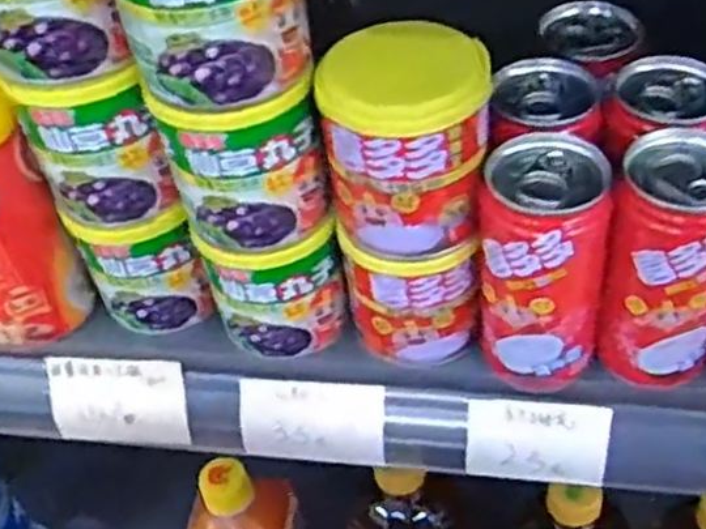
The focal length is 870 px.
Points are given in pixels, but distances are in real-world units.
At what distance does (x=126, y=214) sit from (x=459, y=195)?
0.147 m

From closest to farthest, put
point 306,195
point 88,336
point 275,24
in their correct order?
point 275,24 < point 306,195 < point 88,336

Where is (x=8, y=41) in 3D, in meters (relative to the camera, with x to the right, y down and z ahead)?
(-0.125, -0.081, 0.332)

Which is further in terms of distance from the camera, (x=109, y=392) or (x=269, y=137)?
(x=109, y=392)

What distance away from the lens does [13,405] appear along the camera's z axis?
46.4 centimetres

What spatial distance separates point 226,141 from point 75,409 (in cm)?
18.9

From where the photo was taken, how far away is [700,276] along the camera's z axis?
337mm

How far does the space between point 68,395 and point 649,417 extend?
0.284m

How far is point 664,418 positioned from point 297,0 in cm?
24.4

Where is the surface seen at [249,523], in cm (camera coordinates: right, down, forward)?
(-7.0, 17.7, 59.8)

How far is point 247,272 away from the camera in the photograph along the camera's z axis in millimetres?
389

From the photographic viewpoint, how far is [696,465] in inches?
15.43

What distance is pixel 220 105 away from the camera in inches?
12.74

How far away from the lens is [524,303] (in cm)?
35.7

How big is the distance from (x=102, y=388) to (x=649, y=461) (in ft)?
0.879

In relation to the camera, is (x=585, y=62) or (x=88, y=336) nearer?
(x=585, y=62)

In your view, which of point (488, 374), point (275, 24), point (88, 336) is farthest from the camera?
point (88, 336)

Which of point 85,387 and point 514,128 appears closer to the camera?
point 514,128

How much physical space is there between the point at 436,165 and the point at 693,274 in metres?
0.111

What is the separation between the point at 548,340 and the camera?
14.66 inches

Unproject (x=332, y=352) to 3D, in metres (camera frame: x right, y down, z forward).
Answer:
(-0.009, 0.043, 0.426)

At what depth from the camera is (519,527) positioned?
0.530 meters

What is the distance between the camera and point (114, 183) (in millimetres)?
378
